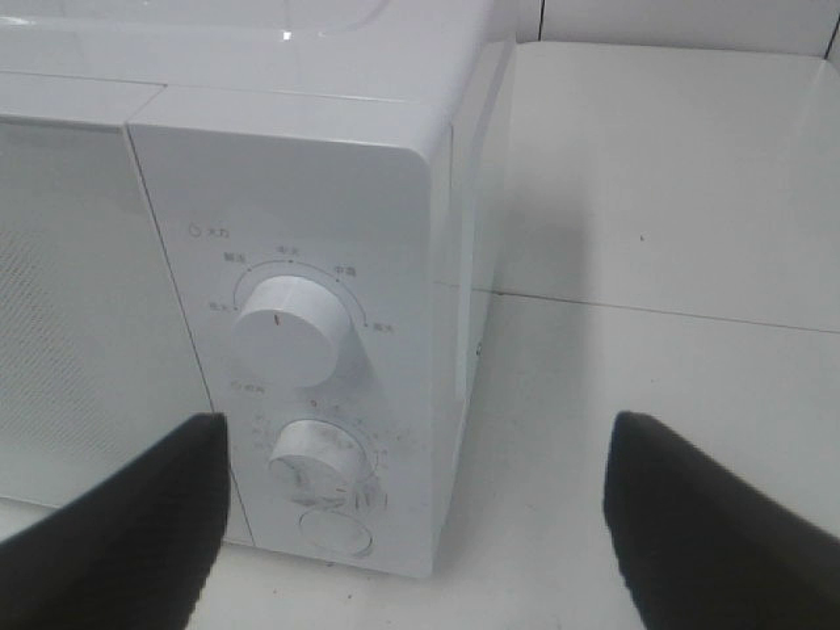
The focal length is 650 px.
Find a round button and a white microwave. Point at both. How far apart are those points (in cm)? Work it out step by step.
Round button: at (293, 324), depth ≈ 21.0 cm
White microwave: at (252, 189), depth ≈ 20.1 cm
Gap in the image plane ≈ 4.3 cm
Depth gap = 21.0 - 20.1 = 0.9 cm
Total distance = sqrt(gap in the image plane^2 + depth gap^2) = sqrt(4.3^2 + 0.9^2) = 4.4 cm
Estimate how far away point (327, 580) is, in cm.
34.5
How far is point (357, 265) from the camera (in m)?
0.211
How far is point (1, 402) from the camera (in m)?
0.307
